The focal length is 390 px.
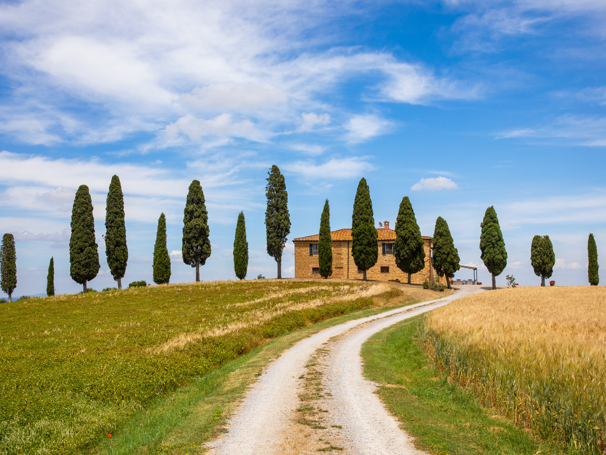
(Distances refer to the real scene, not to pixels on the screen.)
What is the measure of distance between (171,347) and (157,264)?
1665 inches

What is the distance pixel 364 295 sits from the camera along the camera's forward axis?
119 feet

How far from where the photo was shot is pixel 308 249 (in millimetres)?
65376

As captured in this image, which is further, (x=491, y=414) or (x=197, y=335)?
(x=197, y=335)

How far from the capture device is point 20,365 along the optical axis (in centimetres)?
1353

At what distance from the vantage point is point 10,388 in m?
10.9

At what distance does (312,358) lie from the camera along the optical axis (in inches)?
619

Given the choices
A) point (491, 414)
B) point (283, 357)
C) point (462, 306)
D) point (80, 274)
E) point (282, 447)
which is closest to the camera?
point (282, 447)

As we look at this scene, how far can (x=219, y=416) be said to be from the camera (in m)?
9.72

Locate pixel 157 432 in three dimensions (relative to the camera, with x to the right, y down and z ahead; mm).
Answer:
(-3373, 4747, 8974)

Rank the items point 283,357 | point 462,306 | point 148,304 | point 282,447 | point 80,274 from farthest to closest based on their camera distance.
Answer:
1. point 80,274
2. point 148,304
3. point 462,306
4. point 283,357
5. point 282,447

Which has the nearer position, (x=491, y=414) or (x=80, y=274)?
(x=491, y=414)

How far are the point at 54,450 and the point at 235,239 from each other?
5353 cm

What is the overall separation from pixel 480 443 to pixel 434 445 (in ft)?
3.87

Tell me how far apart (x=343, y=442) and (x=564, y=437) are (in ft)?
15.4

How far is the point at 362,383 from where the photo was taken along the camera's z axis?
41.0 feet

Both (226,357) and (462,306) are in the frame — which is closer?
(226,357)

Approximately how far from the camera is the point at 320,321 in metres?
27.3

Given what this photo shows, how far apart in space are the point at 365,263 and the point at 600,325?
3784 cm

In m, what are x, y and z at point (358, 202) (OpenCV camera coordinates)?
(7.73, -3.39, 55.04)

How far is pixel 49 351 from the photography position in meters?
16.3

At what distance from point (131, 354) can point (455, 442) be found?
12337 millimetres

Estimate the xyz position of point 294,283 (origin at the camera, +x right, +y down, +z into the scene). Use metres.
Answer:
(-1.06, 7.09, 49.39)
